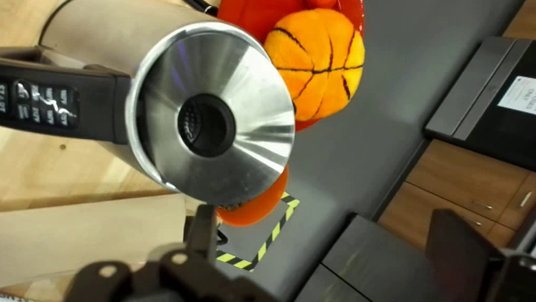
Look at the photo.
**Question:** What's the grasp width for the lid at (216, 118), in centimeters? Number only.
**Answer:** 11.1

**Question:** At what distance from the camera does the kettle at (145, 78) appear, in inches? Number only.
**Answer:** 9.1

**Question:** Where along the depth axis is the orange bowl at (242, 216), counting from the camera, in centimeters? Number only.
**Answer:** 56.8

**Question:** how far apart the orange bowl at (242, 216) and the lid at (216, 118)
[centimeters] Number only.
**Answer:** 32.0

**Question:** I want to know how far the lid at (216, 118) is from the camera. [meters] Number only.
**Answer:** 0.263

